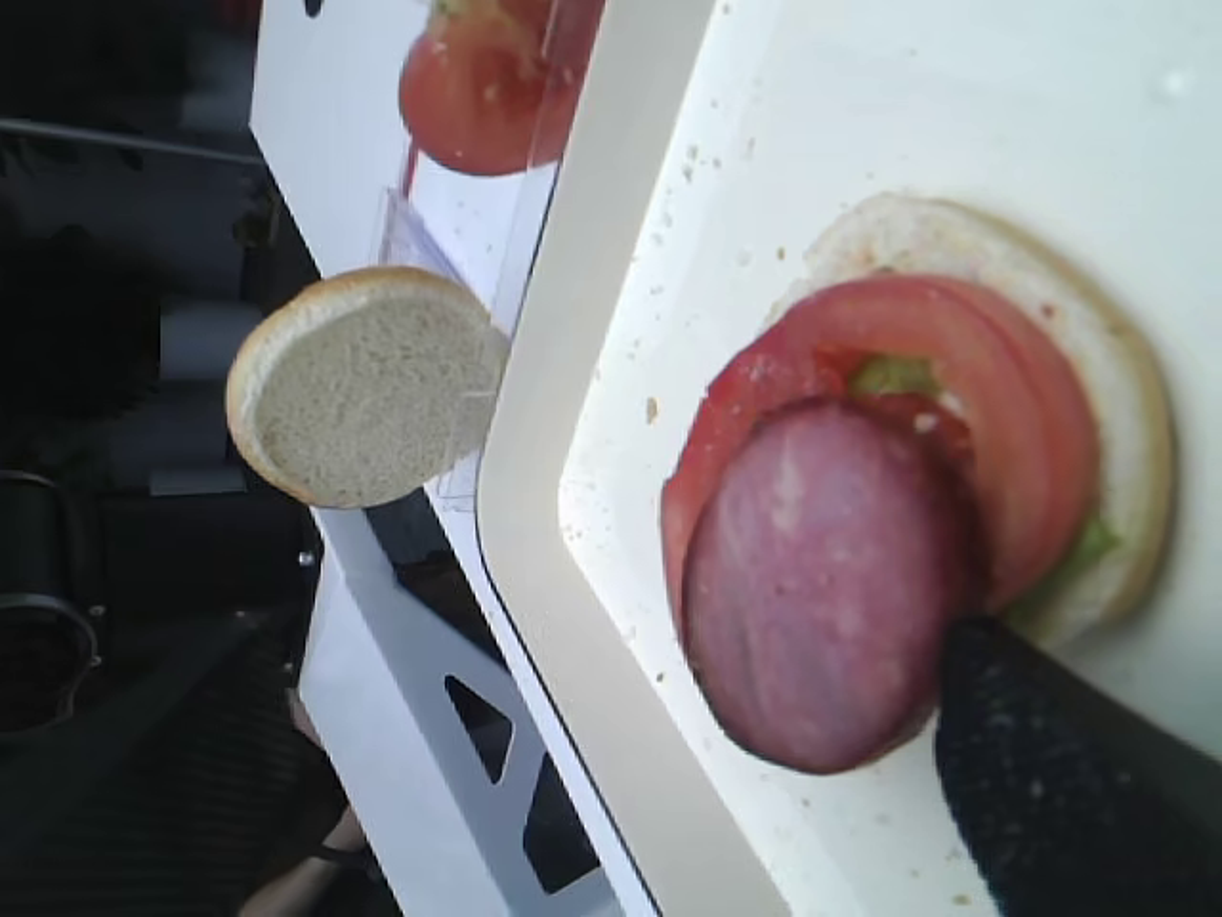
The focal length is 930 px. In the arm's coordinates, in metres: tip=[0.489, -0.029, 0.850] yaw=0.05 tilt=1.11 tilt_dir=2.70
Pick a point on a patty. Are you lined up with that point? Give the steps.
Patty: at (821, 585)
Going straight down, the gripper lands at: (798, 665)
Error right in the picture ≈ 0.005 m
Error up in the picture ≈ 0.012 m
Picture right, in the arm's axes = (cos(yaw), sin(yaw)) = (cos(0.05), sin(0.05)) = (0.999, 0.050)
Picture up, in the arm's axes = (-sin(yaw), cos(yaw)) = (-0.050, 0.999)
Move = error right × picture right + error up × picture up = 0.005 × (0.999, 0.050) + 0.012 × (-0.050, 0.999) = (0.004, 0.012) m
Goal = tip + move = (0.489, -0.029) + (0.004, 0.012) = (0.493, -0.017) m
Distance to move = √(0.004² + 0.012²) = 0.013 m
Lined up (within 0.02 m)? 0.013 < 0.02, so yes
